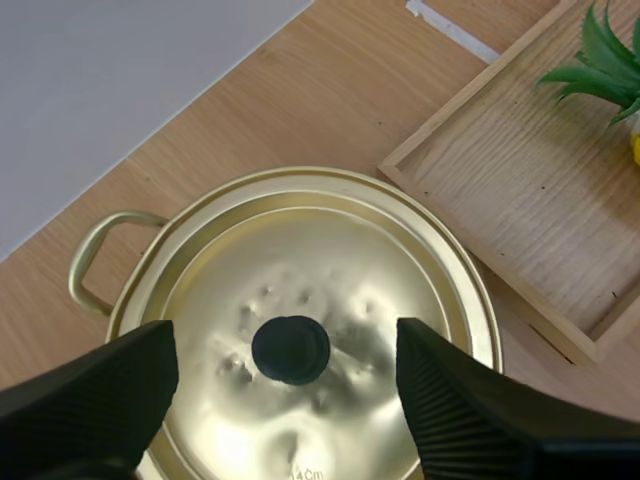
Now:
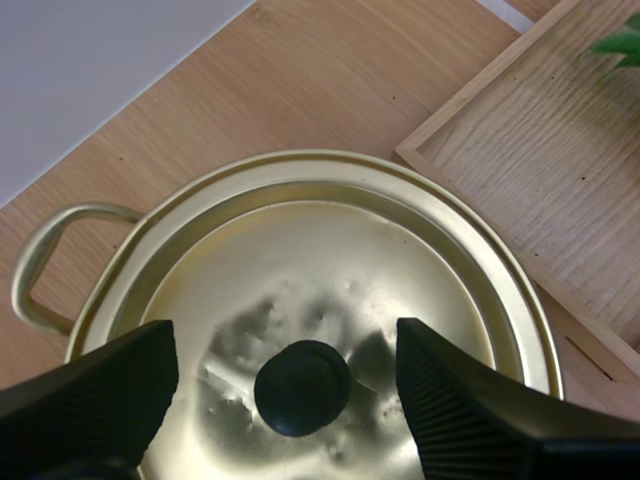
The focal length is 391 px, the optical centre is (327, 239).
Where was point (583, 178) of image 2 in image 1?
[543, 188]
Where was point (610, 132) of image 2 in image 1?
[566, 148]
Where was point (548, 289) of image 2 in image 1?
[511, 284]
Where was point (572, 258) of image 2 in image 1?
[534, 256]
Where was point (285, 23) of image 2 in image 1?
[287, 61]
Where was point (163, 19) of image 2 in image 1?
[184, 61]
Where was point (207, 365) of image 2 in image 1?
[218, 336]
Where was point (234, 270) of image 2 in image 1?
[240, 263]
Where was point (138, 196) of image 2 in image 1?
[162, 210]
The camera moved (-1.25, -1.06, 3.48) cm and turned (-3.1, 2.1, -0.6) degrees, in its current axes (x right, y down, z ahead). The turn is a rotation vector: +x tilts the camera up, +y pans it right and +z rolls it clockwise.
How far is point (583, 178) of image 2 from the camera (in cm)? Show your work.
Same point in image 1: (543, 188)
Lens distortion: small
Corrected for the turn = (543, 188) rotated by (3.1, -2.1, 0.6) degrees = (527, 170)
Shift in x = 527 - 583 = -56 px
Pixels from centre = 527 - 327 = 200 px
Depth = (focal length * move right - pixels from centre * move ahead) / shift = (391 * (-1.25) - 200 * 3.48) / (-56) = (-488.75 - 696) / (-56) = -1184.75 / (-56) = 21.2 cm
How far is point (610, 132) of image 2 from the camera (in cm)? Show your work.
Same point in image 1: (566, 148)
Lens distortion: small
Corrected for the turn = (566, 148) rotated by (3.1, -2.1, 0.6) degrees = (551, 130)
Shift in x = 551 - 610 = -59 px
Pixels from centre = 551 - 327 = 224 px
Depth = (focal length * move right - pixels from centre * move ahead) / shift = (391 * (-1.25) - 224 * 3.48) / (-59) = (-488.75 - 779.52) / (-59) = -1268.27 / (-59) = 21.5 cm
